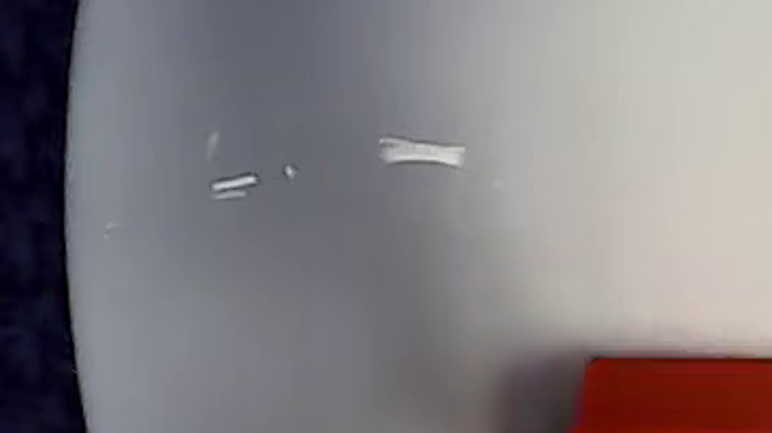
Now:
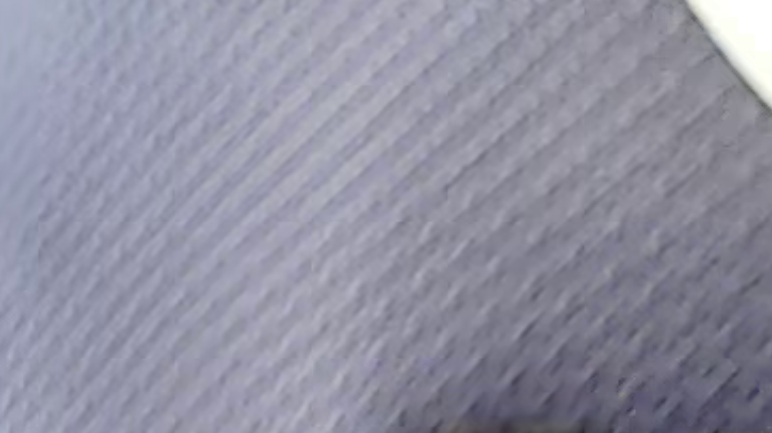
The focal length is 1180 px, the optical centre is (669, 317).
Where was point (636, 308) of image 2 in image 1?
out of view
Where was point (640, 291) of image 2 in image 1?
out of view
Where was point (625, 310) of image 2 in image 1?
out of view
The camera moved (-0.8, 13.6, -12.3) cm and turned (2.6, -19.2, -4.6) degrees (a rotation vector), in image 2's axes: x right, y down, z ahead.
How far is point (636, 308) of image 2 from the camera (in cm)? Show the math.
Match in image 1: out of view, so can't triangulate
Depth by eye ≈ 25.1 cm
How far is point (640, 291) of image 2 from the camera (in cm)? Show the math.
Match in image 1: out of view, so can't triangulate
Depth by eye ≈ 25.0 cm
